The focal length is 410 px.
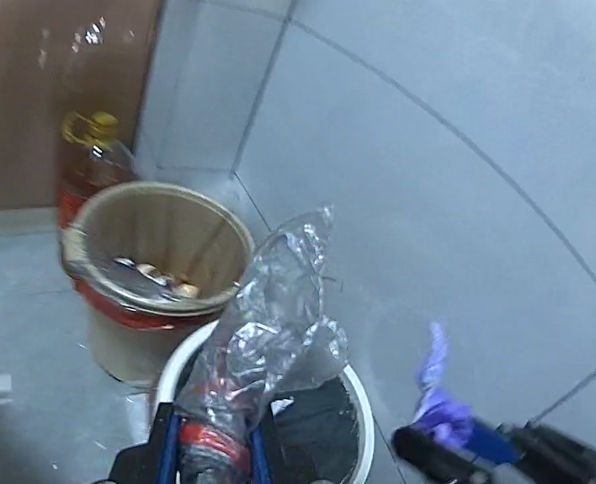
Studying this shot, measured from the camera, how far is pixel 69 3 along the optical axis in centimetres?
52.0

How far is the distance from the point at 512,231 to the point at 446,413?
7.90 inches

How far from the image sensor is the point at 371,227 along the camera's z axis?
0.454 metres

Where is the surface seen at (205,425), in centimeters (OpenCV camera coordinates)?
(-2.5, 5.1, 10.3)

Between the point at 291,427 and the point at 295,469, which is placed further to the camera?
the point at 291,427

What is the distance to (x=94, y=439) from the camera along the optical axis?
536 mm

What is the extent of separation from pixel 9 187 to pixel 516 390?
2.964ft

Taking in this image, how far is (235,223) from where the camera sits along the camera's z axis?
0.648m

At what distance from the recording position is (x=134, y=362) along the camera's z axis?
1.922 feet

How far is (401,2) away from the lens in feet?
1.264

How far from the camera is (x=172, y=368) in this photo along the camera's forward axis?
0.358 m

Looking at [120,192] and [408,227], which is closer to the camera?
[408,227]

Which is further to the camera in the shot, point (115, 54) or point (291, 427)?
point (115, 54)

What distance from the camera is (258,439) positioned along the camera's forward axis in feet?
0.332

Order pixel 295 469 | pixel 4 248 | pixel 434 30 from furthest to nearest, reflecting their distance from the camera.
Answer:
1. pixel 4 248
2. pixel 434 30
3. pixel 295 469

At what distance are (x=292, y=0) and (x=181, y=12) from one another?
0.167m

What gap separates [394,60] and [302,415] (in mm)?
435

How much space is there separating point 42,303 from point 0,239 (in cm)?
22.3

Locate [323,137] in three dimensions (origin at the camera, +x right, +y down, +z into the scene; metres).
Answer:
(0.037, -0.135, 0.516)

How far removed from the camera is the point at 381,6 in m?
0.409

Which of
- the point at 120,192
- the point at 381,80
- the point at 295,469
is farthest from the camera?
the point at 120,192

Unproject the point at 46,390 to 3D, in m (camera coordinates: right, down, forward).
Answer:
(-0.420, 0.244, 0.557)

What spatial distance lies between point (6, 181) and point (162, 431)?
0.818 metres
